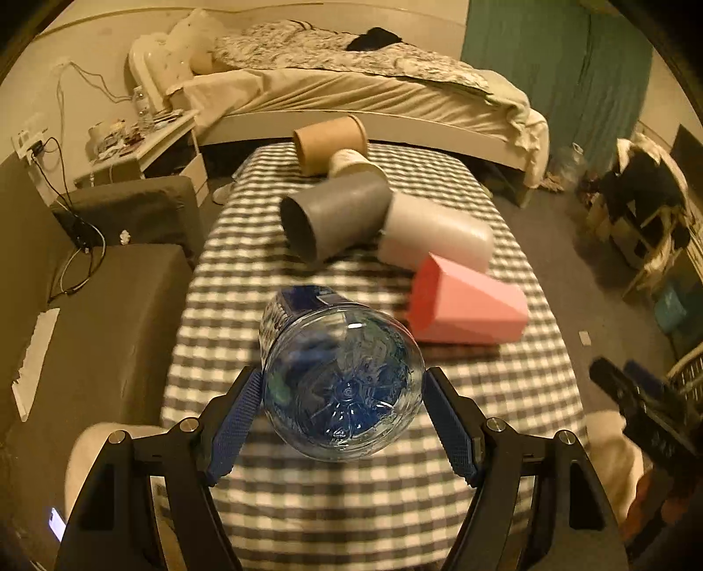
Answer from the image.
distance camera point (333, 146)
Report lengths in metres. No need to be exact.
0.32 m, roughly.
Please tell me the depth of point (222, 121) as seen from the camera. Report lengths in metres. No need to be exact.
0.97 m.
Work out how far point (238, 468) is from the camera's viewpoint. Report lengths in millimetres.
Its depth is about 155 mm.
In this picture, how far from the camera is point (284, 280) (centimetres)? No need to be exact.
It's about 25 cm away.
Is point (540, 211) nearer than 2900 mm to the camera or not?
yes
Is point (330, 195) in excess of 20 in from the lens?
no
